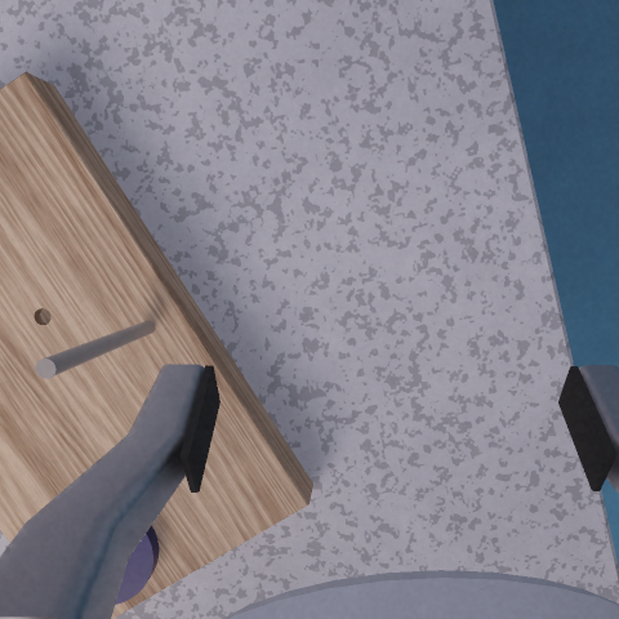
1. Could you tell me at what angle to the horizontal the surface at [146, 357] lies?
~0°.
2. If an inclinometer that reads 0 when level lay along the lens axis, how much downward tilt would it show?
~81°.
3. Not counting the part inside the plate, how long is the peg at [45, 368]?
~0.07 meters.
